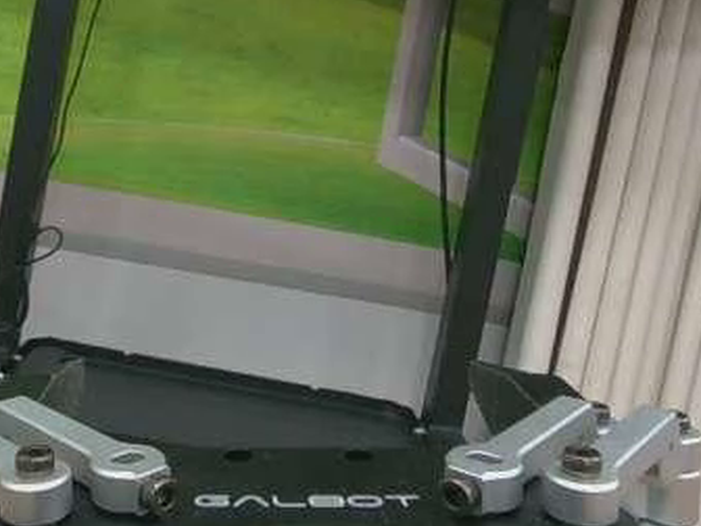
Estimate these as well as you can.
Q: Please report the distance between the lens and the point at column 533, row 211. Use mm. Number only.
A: 1089
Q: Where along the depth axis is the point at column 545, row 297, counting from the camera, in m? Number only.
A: 0.982
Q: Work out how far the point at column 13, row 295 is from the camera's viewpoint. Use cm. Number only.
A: 87.2
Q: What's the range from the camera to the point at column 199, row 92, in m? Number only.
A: 0.997
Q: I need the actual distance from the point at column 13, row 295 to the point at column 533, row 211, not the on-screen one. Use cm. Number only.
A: 65.0
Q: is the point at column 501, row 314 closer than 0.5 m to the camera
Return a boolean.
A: false
